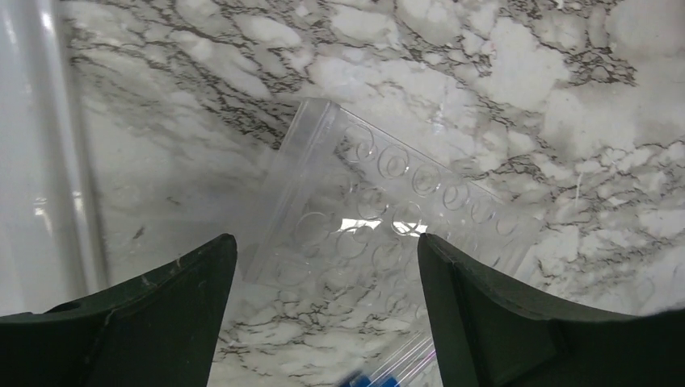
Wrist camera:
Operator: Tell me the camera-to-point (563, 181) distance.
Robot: Looks like 23.0 cm.
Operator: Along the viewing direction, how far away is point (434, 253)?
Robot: Depth: 12.6 cm.
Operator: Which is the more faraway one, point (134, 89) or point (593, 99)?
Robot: That would be point (593, 99).
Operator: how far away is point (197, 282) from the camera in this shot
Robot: That's 10.6 cm.
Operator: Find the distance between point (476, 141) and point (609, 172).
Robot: That's roughly 12.4 cm.
